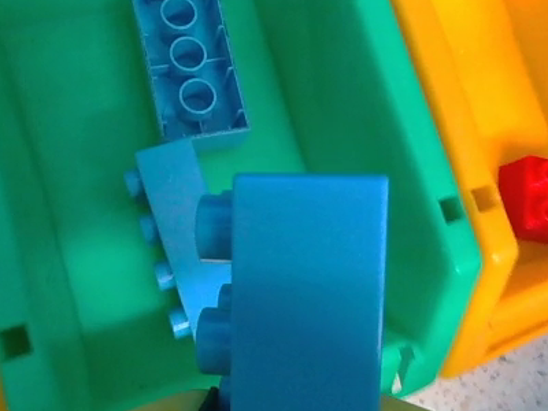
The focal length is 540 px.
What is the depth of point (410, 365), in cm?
16.9
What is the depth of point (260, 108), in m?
0.215
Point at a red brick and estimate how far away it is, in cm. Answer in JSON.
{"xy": [547, 199], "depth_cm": 21.8}
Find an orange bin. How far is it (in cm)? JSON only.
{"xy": [441, 76], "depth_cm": 14.7}
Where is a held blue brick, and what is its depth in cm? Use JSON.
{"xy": [304, 350], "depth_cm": 6.7}
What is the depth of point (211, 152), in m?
0.208
